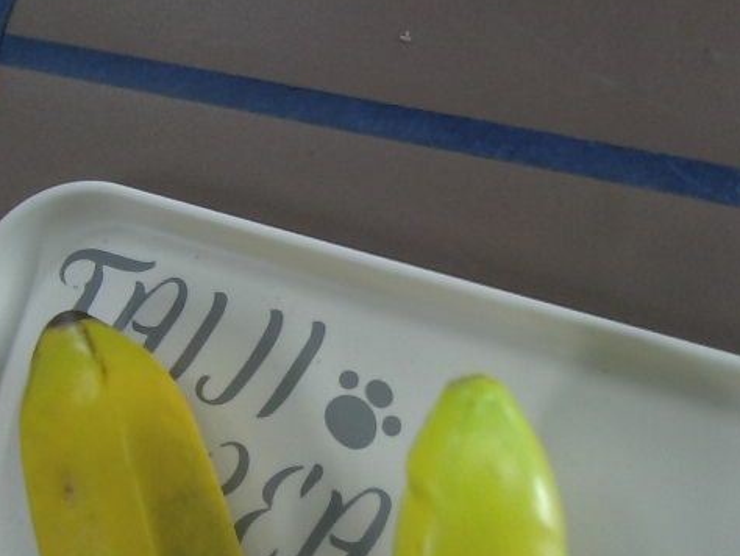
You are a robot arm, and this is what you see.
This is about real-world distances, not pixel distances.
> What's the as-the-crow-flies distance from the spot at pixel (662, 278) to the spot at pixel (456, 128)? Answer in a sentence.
The 3D distance between the spot at pixel (662, 278) and the spot at pixel (456, 128) comes to 6.5 cm.
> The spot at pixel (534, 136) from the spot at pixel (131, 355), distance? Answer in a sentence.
The spot at pixel (131, 355) lies at a distance from the spot at pixel (534, 136) of about 11.4 cm.
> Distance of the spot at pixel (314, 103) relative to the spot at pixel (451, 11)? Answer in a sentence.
The 3D distance between the spot at pixel (451, 11) and the spot at pixel (314, 103) comes to 4.5 cm.
